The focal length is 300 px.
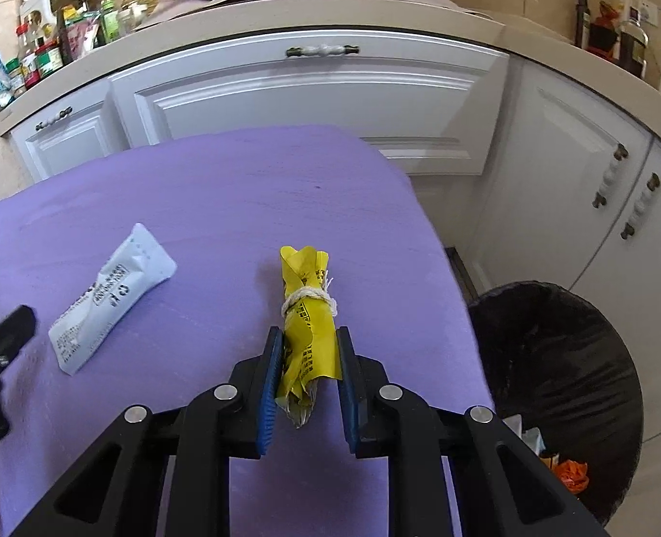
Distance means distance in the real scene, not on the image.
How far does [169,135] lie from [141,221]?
36.5 cm

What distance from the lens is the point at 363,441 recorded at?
0.218 feet

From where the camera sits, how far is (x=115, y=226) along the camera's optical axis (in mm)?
204

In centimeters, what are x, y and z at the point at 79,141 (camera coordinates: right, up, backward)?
(-55.5, 28.5, -43.8)

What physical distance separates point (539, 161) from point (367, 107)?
36.8cm

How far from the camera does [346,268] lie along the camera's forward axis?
0.554 feet

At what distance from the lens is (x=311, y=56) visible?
0.39m

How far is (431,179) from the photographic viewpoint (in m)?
0.69

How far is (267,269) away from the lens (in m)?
0.17

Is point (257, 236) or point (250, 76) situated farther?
point (250, 76)

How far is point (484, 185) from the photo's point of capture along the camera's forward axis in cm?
67.3

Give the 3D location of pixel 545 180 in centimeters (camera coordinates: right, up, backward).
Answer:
(43.4, 17.1, -46.0)

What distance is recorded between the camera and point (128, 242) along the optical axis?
143 millimetres

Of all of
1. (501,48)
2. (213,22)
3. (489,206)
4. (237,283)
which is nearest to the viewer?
(237,283)

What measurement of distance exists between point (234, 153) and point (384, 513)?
303mm

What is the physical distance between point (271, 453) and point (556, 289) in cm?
30.0

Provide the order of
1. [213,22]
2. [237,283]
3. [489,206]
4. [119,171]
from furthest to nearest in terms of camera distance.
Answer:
[489,206], [213,22], [119,171], [237,283]

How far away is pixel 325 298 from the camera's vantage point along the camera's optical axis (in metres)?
0.12

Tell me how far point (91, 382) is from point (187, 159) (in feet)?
0.78

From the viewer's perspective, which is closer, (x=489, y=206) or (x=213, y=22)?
(x=213, y=22)

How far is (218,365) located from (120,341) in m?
0.07

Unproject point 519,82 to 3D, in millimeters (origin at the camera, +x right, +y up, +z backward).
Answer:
(408, 385, -439)
